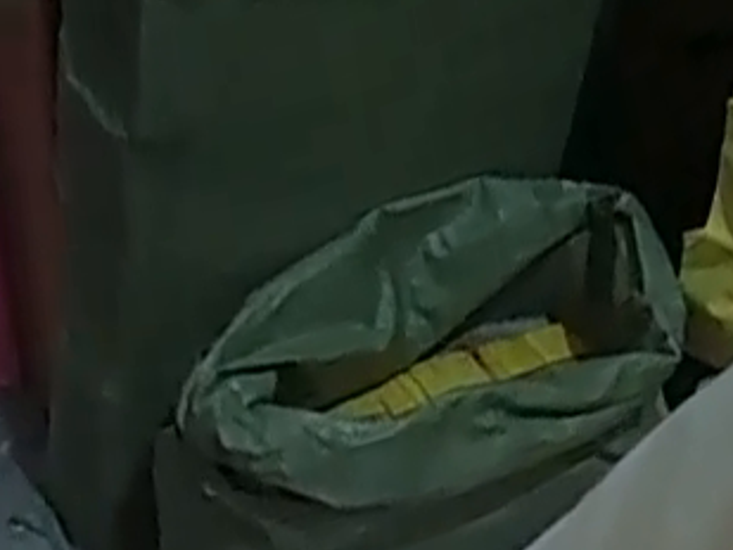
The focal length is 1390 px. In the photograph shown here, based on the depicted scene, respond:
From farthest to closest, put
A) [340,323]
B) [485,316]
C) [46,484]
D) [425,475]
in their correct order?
[46,484] > [485,316] > [340,323] > [425,475]

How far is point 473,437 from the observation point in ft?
4.12

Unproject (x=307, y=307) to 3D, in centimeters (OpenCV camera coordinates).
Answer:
(-6.0, 3.3, 140.4)

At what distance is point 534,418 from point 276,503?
0.843 ft

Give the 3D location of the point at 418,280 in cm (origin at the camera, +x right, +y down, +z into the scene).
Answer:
(5.8, 0.7, 153.2)

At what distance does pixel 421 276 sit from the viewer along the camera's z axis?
60.67 inches

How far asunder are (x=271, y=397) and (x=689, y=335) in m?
0.45

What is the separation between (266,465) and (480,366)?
487mm

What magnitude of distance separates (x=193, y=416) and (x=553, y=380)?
13.64 inches

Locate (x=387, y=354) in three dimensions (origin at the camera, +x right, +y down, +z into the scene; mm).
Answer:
(24, 88, 1534)

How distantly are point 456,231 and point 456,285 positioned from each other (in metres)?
0.06

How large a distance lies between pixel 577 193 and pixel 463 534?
0.46 meters

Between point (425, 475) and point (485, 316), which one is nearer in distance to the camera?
point (425, 475)

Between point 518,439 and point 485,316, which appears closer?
point 518,439

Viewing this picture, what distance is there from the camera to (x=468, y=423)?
49.15 inches

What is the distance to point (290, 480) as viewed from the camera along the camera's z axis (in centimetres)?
120.0

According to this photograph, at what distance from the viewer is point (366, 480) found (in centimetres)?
119.8

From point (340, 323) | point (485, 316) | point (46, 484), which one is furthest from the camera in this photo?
point (46, 484)

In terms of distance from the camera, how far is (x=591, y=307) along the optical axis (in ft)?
5.35

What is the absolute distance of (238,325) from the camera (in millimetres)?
1358

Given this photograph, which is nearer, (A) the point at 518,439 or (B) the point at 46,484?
(A) the point at 518,439

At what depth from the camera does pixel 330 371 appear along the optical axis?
4.703 feet

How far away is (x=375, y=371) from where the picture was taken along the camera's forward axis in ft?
5.03
